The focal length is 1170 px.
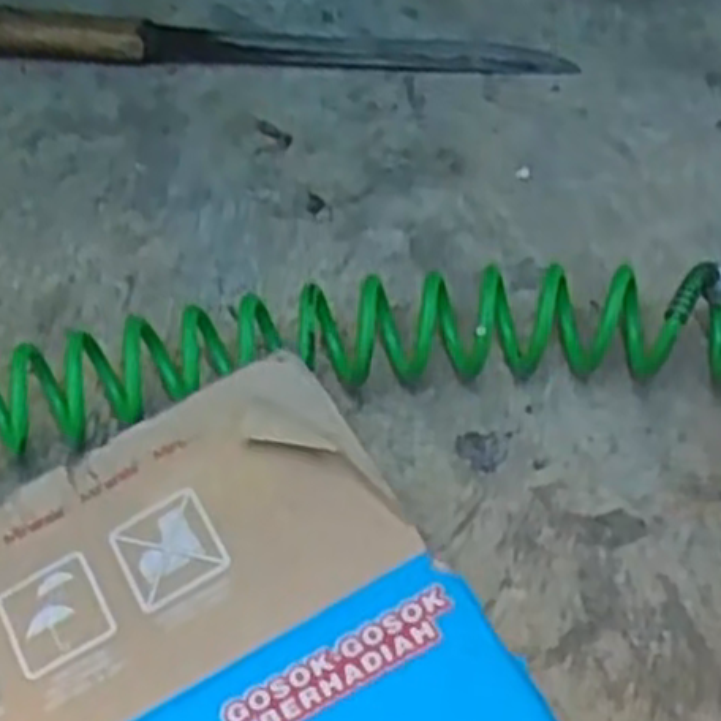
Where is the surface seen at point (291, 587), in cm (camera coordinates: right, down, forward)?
(-3.2, 10.6, 54.3)

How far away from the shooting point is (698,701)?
0.55 meters

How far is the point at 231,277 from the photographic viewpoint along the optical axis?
691mm

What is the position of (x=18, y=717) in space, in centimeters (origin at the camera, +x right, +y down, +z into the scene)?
(-15.5, 16.2, 52.6)

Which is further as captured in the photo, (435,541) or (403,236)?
(403,236)

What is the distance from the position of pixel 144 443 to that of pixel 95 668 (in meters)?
0.11

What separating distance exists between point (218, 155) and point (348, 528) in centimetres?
29.4

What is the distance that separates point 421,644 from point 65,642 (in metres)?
0.17

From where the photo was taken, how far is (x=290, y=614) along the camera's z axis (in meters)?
0.54

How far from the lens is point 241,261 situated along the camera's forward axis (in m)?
0.69

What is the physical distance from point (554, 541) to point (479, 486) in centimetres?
4.8

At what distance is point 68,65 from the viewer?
778 mm

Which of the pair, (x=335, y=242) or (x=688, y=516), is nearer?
(x=688, y=516)

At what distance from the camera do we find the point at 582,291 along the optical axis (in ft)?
2.25

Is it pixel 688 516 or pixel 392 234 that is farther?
pixel 392 234

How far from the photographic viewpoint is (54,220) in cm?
71.6

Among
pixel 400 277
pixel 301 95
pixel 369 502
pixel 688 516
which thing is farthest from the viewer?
pixel 301 95

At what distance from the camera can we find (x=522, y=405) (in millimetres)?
644

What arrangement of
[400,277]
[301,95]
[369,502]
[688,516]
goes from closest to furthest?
[369,502] → [688,516] → [400,277] → [301,95]

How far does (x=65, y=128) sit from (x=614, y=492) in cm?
41.3

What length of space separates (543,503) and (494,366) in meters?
0.08

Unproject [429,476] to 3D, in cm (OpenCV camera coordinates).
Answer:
(3.6, 6.2, 61.8)

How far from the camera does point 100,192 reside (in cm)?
72.4
